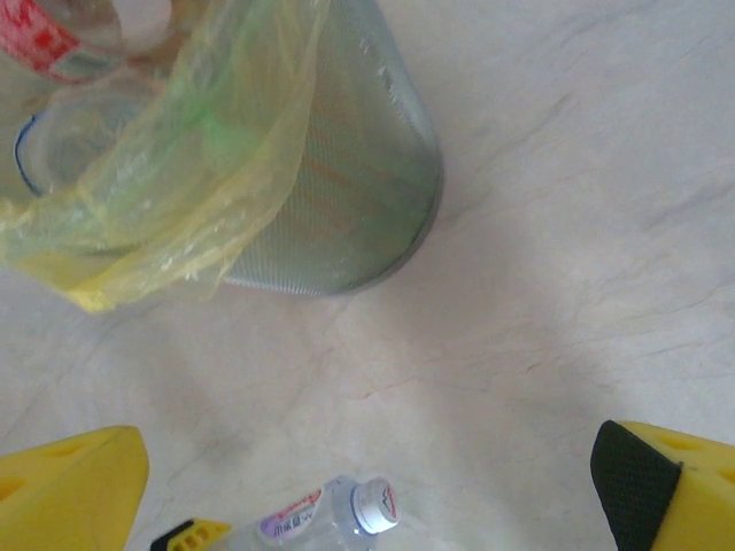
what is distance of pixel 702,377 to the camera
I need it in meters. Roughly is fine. Approximately 0.30 meters.
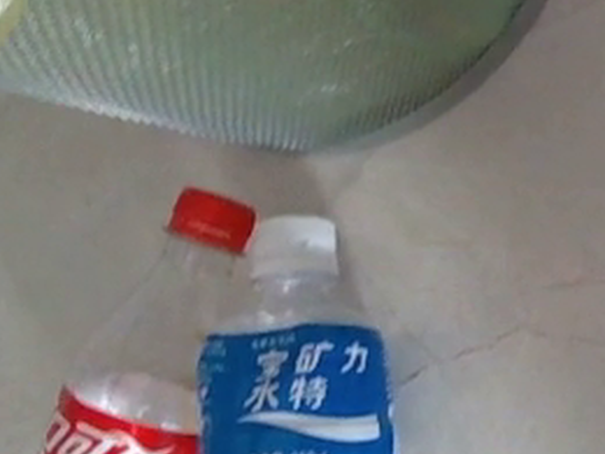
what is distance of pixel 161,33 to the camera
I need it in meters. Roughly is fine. Approximately 0.22 meters.
